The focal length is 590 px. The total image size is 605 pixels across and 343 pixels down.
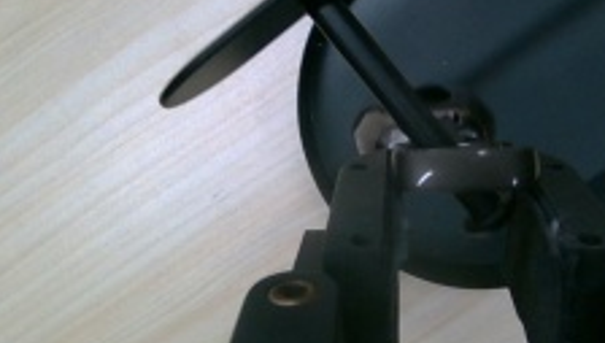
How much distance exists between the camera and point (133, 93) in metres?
0.28

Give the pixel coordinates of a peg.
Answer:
[365,63]

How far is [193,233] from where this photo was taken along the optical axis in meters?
0.28

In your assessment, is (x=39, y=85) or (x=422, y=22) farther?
(x=39, y=85)

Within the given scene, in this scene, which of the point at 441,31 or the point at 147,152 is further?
the point at 147,152

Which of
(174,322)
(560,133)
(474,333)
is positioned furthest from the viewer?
(174,322)

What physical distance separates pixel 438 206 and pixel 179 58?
0.434ft

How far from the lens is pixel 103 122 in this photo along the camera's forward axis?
0.916 ft

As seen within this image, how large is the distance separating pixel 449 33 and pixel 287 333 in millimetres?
206

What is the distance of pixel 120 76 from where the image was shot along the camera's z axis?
0.28 m

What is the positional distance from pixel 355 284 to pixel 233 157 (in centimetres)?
20.1

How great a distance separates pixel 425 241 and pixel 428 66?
0.258 feet

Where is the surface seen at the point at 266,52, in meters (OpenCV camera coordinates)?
(-0.015, -0.052, 0.261)

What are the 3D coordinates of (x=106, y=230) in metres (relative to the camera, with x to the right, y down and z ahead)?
(-0.088, 0.027, 0.287)

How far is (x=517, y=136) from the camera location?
248mm

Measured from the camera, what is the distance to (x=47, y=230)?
0.959ft

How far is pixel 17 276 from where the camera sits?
29.9cm

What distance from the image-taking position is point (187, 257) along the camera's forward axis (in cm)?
28.3
